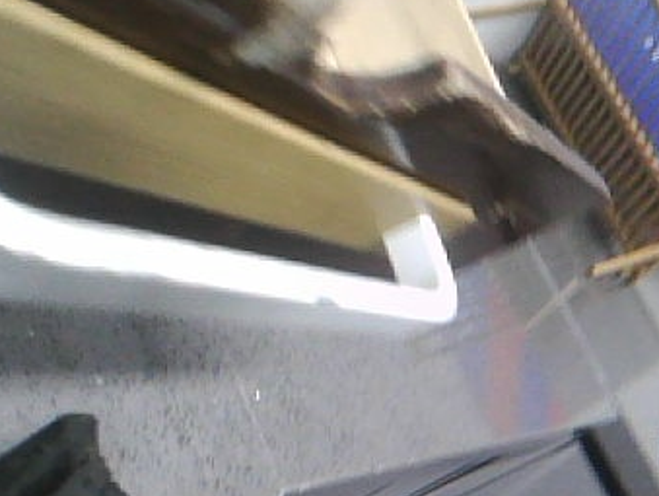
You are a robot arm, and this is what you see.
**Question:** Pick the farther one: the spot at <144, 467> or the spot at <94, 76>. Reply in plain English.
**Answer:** The spot at <144, 467> is the farther one.

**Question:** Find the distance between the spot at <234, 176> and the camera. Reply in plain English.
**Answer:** The depth is 18.0 cm.

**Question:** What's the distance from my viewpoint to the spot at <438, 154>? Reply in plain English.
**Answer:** 21.5 cm, roughly.

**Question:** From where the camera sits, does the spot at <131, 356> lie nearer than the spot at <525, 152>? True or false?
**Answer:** false

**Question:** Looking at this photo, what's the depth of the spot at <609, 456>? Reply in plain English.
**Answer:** 88.2 cm, roughly.

